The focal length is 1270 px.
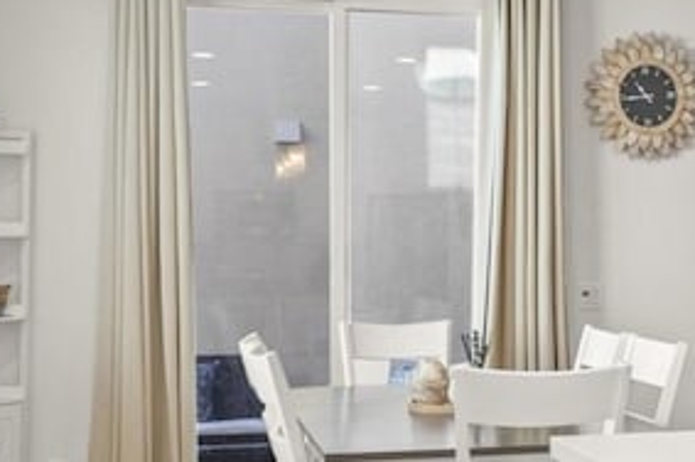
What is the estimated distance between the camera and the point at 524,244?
5.34 m

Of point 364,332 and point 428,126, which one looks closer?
point 364,332

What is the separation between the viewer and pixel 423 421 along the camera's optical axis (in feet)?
11.5

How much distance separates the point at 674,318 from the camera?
5539 millimetres

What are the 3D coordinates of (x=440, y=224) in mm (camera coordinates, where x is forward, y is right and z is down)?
(5584, 409, -27)

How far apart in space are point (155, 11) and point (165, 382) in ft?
4.80

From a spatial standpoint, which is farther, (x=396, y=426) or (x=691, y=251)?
(x=691, y=251)

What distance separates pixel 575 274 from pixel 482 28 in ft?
3.74

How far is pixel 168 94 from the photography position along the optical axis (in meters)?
5.18

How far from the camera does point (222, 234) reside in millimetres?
5453

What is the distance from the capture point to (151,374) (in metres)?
5.13

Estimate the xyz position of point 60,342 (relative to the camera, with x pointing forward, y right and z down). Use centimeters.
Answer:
(523, -112, 44)

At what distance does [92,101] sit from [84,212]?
1.45 feet

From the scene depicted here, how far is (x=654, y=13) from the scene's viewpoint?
5.57 metres

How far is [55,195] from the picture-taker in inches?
206

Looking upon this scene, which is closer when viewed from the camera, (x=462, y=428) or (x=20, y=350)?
(x=462, y=428)

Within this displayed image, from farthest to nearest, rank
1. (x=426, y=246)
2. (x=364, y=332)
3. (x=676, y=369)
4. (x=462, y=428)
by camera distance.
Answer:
(x=426, y=246)
(x=364, y=332)
(x=676, y=369)
(x=462, y=428)

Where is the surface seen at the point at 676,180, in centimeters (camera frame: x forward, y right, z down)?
(557, 147, -23)

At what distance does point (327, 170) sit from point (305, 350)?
2.54ft

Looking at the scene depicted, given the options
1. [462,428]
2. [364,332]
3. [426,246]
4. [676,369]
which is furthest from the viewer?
[426,246]

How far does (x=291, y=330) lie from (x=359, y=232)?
512mm

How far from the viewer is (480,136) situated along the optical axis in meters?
5.53

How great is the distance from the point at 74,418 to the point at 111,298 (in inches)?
20.1
